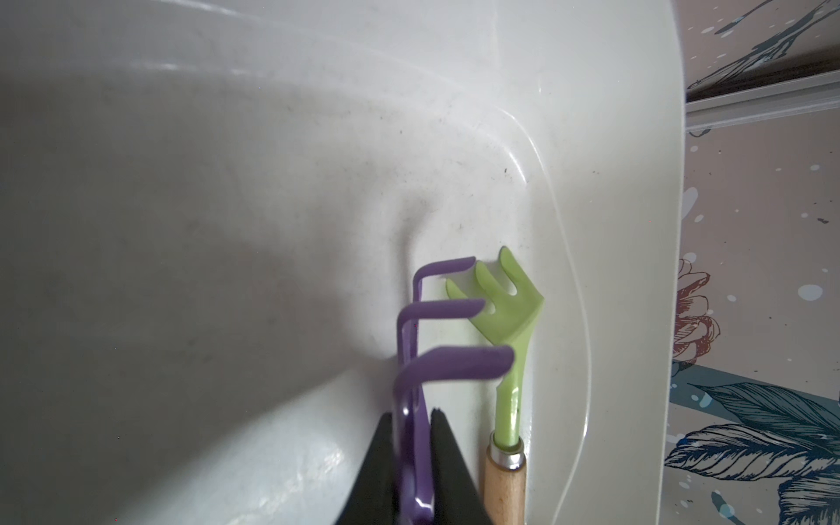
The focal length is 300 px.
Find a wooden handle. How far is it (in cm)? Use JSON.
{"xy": [503, 482], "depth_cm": 16.2}
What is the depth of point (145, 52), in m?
0.063
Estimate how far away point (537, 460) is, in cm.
21.9
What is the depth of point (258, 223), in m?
0.084
